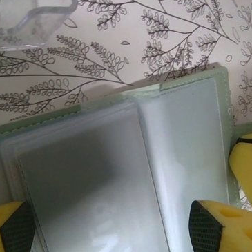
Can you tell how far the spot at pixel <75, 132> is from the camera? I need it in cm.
10.3
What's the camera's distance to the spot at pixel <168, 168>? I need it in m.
0.138
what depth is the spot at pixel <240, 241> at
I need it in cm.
6.6
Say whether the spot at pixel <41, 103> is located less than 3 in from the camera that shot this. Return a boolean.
false
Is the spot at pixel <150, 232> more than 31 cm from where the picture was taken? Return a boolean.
false
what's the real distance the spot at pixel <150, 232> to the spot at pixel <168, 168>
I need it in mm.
32
